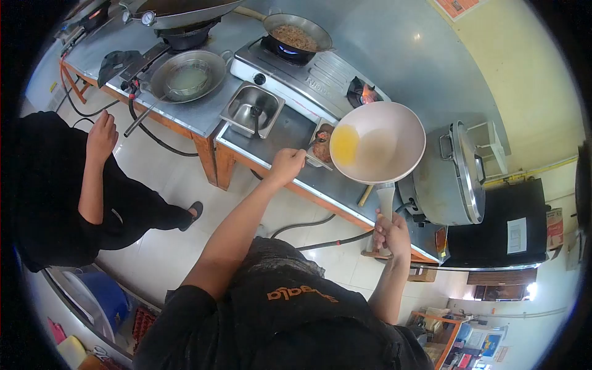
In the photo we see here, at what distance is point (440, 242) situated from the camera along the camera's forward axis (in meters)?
1.015

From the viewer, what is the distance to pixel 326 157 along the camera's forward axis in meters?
0.666

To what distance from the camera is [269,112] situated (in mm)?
653

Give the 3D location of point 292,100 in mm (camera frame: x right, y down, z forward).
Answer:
(-35, -323, 656)

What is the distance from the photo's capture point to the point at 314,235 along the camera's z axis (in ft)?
5.478

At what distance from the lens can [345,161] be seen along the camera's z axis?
0.618m

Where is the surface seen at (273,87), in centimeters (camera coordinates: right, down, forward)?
(-10.4, -37.1, 62.8)

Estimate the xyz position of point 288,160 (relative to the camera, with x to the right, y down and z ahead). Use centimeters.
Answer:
(-3.0, -5.9, 41.9)

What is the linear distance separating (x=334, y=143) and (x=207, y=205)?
113.1 centimetres

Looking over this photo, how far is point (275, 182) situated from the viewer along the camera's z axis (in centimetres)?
40.7

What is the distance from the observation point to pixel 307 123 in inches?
28.59

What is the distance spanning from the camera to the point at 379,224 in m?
0.406

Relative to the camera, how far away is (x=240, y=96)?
0.608 meters

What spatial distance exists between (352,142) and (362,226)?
41.2 cm

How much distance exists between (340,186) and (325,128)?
23.8cm

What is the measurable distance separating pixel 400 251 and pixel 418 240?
759 mm
